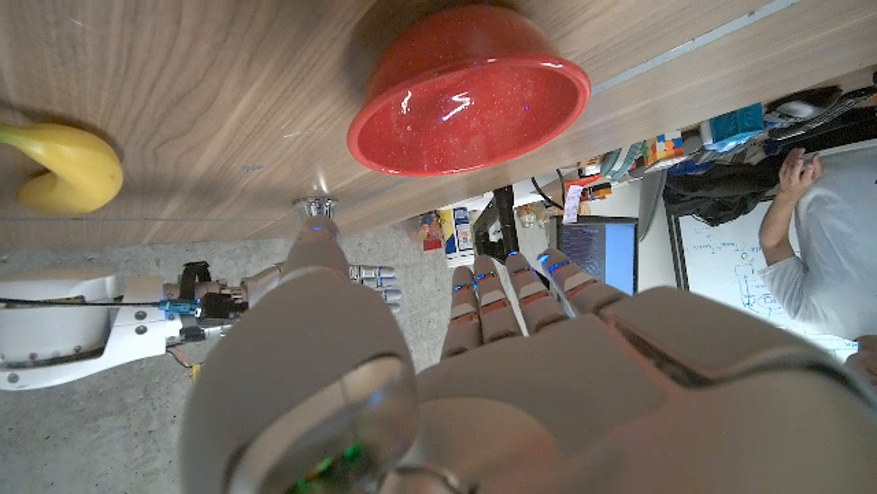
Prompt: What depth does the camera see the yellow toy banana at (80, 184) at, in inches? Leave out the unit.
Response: 9.2

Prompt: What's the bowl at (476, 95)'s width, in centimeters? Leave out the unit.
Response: 14.7

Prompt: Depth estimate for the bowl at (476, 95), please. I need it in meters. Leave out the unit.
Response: 0.252

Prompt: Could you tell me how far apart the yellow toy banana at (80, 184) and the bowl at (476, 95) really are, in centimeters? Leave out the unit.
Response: 31.6

